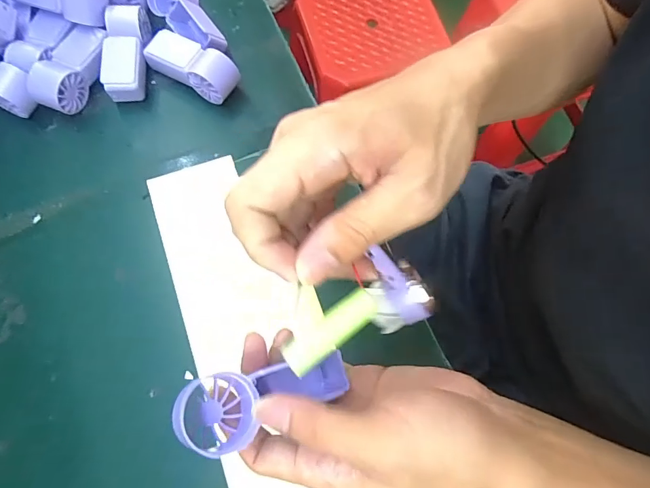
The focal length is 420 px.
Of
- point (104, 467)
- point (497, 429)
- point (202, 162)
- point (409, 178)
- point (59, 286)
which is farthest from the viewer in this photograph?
point (202, 162)

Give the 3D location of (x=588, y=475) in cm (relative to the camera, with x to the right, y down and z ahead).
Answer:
(13.7, 12.0, 22.0)

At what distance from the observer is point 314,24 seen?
858 mm

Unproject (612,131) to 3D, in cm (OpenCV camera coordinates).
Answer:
(19.9, -7.8, 29.2)

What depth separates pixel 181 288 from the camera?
1.137 ft

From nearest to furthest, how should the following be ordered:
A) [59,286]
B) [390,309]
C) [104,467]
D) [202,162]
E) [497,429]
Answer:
[497,429] → [390,309] → [104,467] → [59,286] → [202,162]

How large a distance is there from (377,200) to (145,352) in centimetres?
25.1

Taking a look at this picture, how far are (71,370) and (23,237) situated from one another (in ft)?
0.403

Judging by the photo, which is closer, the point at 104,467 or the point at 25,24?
the point at 104,467

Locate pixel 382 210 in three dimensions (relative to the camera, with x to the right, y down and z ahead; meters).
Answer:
(0.024, -0.014, 0.178)

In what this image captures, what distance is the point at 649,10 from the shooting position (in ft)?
0.796

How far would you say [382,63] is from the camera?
0.805 metres

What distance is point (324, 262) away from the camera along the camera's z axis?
183 mm

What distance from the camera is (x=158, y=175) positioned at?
385 millimetres

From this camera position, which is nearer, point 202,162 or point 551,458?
point 551,458

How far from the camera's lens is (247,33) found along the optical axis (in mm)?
444

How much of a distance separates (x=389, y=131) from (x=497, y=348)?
353 millimetres

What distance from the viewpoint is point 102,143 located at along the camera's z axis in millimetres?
398

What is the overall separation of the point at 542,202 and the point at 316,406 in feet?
1.112

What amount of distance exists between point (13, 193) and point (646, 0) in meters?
0.488

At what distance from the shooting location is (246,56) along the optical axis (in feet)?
1.434

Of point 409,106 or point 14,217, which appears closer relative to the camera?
point 409,106

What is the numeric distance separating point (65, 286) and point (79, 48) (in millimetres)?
225
